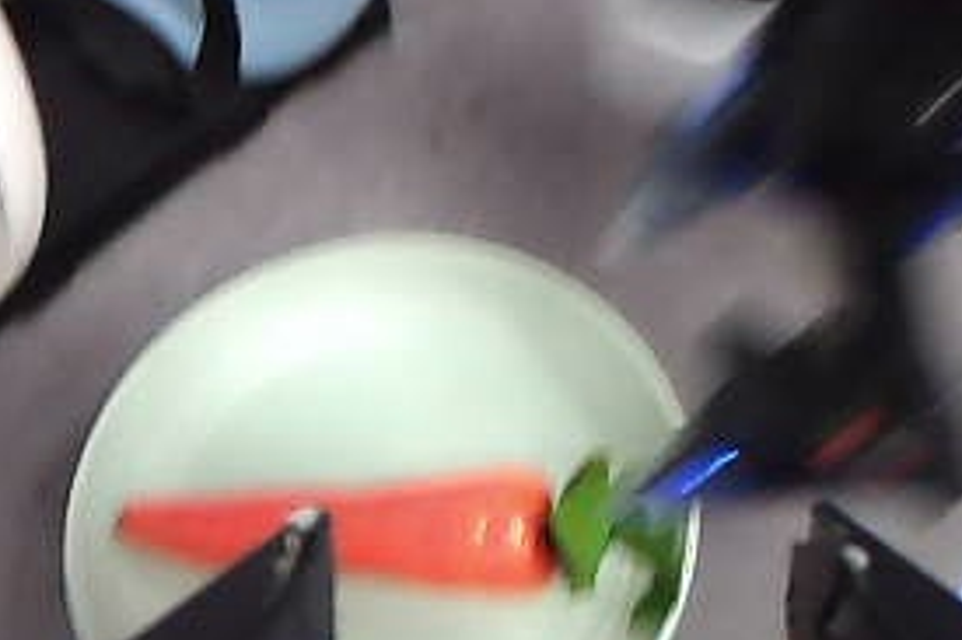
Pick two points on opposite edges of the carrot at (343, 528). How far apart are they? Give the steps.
Physical size ≈ 13.5 cm
Edge pixels: (120, 528), (547, 528)
Apparent size = 547 - 120 = 427 px
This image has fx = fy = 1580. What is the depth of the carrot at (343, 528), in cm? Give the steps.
Depth = focal length × physical size / apparent size = 1580 × 13.5 / 427 = 50.0 cm
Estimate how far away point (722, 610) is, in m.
0.515
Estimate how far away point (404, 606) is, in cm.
50.6
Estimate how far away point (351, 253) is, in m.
0.541
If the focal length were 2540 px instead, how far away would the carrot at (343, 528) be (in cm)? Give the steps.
Depth = focal length × physical size / apparent size = 2540 × 13.5 / 427 = 80.3 cm
